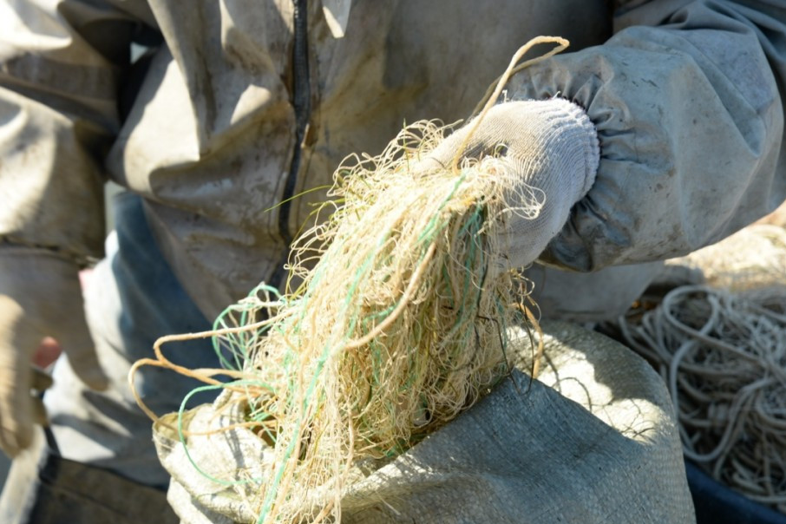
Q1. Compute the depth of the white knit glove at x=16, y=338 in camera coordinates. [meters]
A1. 1.74

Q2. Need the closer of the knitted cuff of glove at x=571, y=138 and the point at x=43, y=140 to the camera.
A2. knitted cuff of glove at x=571, y=138

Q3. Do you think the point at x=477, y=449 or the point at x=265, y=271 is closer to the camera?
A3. point at x=477, y=449

